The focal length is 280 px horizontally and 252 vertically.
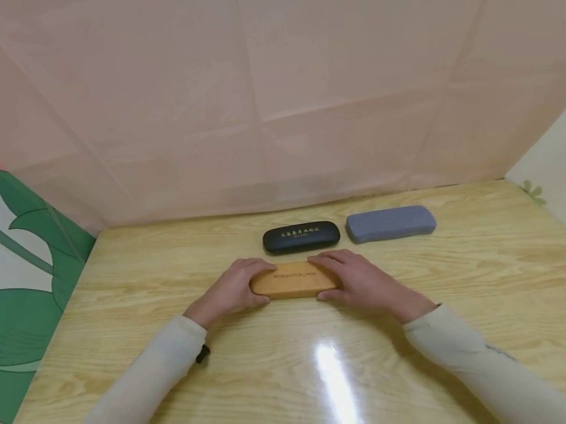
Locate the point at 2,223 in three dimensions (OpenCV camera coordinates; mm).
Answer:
(-496, 23, 423)

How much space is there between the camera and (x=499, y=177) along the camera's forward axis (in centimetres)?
73.0

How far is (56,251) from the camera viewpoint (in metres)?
0.531

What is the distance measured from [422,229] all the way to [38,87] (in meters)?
0.726

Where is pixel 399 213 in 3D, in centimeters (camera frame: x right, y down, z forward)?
(23.2, 0.3, 61.6)

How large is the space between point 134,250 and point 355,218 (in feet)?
1.711

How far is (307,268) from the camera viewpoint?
53.5cm

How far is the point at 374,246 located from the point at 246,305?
0.304m

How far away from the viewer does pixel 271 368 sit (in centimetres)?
44.6

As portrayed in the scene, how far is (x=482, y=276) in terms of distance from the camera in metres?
0.554

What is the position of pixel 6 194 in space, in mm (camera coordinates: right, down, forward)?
(-509, -35, 441)

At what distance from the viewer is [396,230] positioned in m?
0.580

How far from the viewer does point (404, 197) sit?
27.82 inches

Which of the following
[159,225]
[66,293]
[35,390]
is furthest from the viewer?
[159,225]

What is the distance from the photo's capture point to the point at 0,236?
41.6cm

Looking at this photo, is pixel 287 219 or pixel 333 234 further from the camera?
pixel 287 219

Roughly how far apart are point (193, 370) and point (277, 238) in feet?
1.003

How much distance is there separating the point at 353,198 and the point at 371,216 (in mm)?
115

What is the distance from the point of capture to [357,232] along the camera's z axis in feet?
1.946

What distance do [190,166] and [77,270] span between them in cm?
39.2

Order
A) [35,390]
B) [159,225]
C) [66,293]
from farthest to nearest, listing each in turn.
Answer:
1. [159,225]
2. [66,293]
3. [35,390]

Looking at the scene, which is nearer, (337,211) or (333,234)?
(333,234)

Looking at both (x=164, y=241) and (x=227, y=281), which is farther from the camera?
(x=164, y=241)
